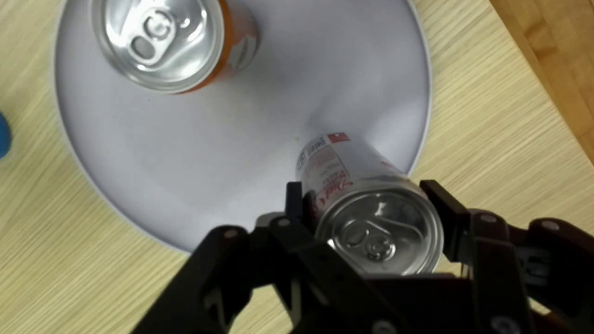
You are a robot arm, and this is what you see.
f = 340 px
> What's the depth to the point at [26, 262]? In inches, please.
12 in.
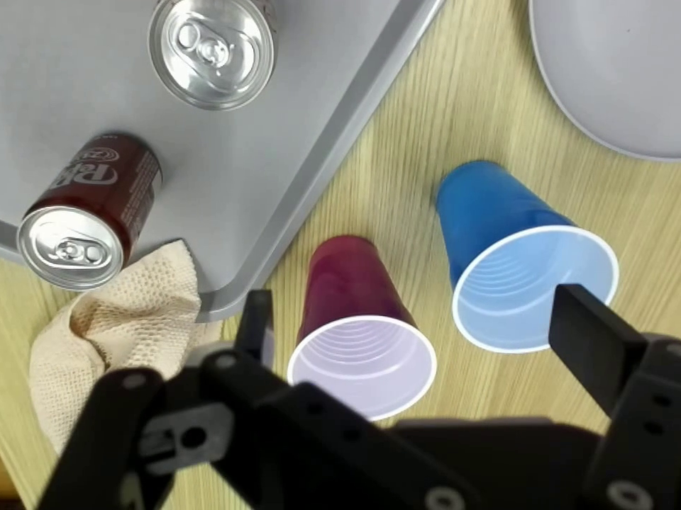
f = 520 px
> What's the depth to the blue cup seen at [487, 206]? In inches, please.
12 in.
